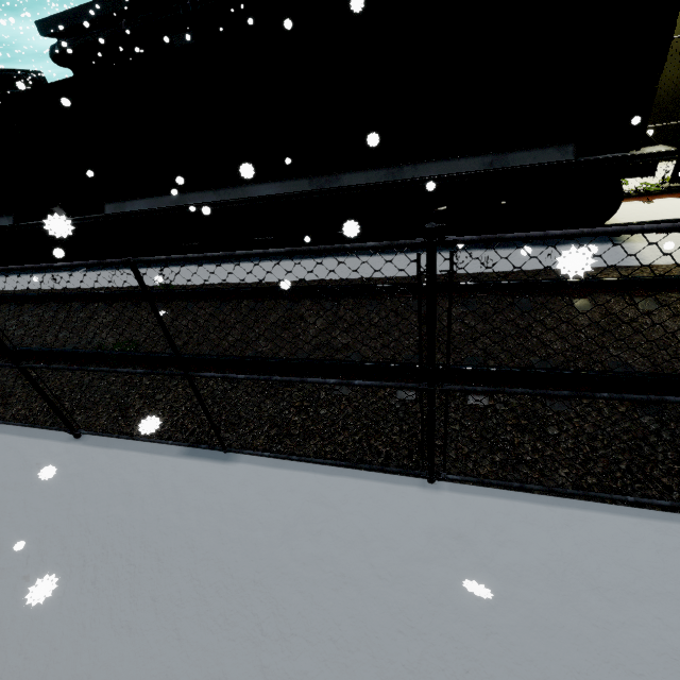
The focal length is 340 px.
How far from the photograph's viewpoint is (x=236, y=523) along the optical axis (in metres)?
2.88

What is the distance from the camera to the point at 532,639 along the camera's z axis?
2.02 meters

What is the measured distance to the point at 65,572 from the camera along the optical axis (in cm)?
305

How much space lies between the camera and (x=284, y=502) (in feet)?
9.80

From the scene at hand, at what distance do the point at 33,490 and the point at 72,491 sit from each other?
524 millimetres

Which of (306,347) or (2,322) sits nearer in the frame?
(306,347)

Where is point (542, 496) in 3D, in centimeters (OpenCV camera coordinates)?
(162, 125, 271)

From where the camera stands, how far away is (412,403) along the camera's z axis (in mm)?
3578

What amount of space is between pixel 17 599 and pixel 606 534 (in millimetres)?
4837

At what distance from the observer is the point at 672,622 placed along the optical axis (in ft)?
6.50

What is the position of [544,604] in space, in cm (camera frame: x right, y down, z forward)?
(128, 166, 213)

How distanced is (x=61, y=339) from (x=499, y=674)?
7606 mm

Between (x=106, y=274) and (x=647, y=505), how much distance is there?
1125 centimetres

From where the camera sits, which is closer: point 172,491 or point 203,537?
point 203,537

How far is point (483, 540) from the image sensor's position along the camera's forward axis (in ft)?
8.18

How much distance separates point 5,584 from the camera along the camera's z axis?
311 centimetres

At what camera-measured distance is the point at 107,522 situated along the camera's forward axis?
3.17m

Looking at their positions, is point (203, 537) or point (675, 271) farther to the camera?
point (675, 271)

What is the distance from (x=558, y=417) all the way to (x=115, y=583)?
4.06 m

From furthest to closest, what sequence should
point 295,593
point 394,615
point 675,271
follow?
1. point 675,271
2. point 295,593
3. point 394,615

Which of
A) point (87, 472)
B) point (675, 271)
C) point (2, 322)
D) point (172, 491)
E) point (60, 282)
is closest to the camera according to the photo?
point (172, 491)

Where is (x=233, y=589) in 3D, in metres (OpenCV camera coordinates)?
(-0.78, 1.82, 2.49)

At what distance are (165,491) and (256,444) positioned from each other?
934mm
